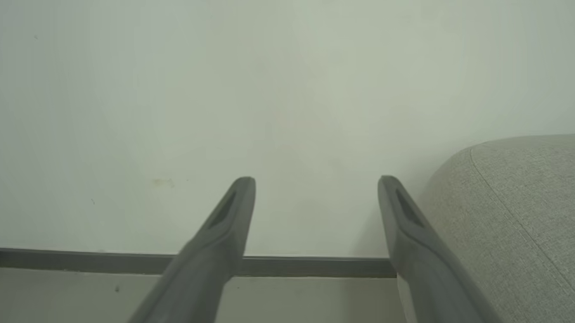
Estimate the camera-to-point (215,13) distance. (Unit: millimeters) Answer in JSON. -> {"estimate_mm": 363}
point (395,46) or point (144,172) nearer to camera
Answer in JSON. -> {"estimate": "point (395,46)"}
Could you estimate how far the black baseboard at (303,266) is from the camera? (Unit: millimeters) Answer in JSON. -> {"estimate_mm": 556}
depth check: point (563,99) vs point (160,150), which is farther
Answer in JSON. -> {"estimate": "point (160,150)"}
